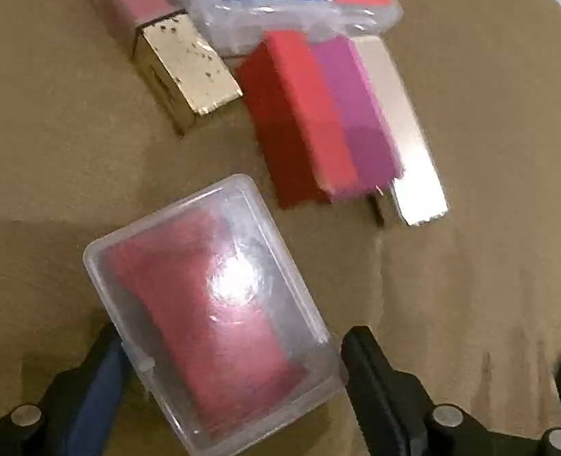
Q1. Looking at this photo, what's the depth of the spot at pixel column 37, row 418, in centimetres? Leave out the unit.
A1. 6.8

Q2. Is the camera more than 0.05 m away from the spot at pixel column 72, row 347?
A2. Yes.

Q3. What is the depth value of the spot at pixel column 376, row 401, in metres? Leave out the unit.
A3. 0.086

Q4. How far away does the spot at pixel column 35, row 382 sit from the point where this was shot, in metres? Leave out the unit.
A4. 0.112

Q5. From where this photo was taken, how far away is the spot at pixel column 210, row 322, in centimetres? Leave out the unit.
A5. 10.8

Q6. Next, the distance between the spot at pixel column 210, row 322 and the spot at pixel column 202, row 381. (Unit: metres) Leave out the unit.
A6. 0.016

